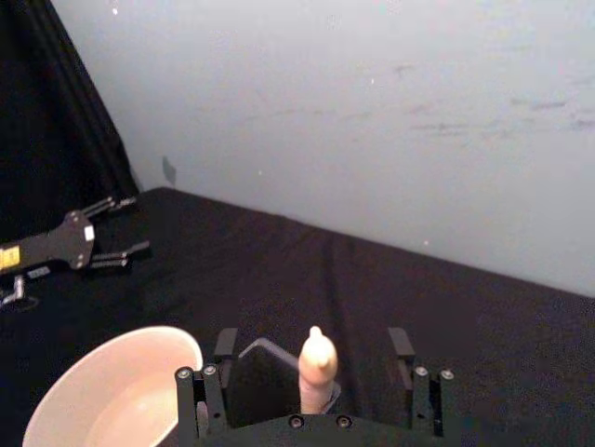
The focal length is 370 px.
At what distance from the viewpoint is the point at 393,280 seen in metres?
0.420

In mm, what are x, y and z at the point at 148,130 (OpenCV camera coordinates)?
(-332, -209, 822)

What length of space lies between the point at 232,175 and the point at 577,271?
525 mm

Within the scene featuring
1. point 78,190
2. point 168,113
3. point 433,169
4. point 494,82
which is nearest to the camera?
point 494,82

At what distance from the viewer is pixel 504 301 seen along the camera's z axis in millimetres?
358

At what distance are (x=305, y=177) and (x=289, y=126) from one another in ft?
0.256

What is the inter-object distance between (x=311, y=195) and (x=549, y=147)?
310 millimetres

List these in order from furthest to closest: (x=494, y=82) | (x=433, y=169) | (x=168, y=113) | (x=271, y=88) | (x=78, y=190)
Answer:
(x=78, y=190)
(x=168, y=113)
(x=271, y=88)
(x=433, y=169)
(x=494, y=82)

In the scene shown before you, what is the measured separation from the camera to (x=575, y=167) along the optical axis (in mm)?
307

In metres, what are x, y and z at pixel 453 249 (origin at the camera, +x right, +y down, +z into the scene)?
(0.186, 0.030, 0.430)

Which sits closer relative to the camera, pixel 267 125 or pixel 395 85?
pixel 395 85

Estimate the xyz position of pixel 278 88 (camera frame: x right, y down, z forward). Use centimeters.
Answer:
(-2.3, -18.2, 49.1)

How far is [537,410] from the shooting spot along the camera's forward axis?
0.267m

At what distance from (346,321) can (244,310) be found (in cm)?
12.5

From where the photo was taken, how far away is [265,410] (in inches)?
8.56

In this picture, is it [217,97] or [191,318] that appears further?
[217,97]

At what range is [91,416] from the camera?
306 mm

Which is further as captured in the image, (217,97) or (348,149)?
(217,97)

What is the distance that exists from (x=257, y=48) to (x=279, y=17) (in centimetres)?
5.9

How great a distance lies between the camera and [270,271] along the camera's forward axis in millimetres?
490

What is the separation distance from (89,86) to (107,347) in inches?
31.29

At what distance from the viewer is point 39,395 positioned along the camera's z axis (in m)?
0.381

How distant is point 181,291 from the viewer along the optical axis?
49.4 cm
